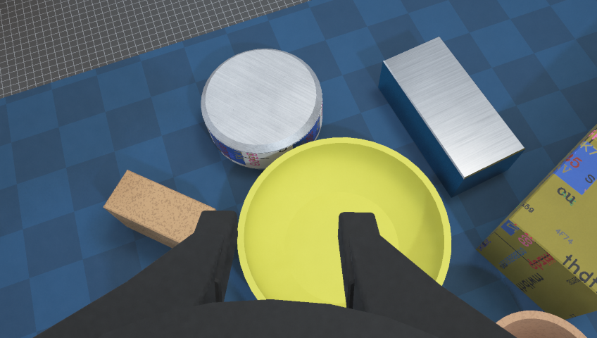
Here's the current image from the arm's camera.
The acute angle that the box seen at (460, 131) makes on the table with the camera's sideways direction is 64 degrees.
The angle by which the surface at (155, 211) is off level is 0 degrees.
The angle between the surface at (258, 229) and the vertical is 40 degrees.
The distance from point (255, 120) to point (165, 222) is 9.0 centimetres.
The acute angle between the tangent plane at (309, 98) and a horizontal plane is 0 degrees.
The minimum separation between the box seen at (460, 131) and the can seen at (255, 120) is 4.7 centimetres.
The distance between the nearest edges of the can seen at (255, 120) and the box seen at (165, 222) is 4.5 centimetres.
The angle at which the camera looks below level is 66 degrees.
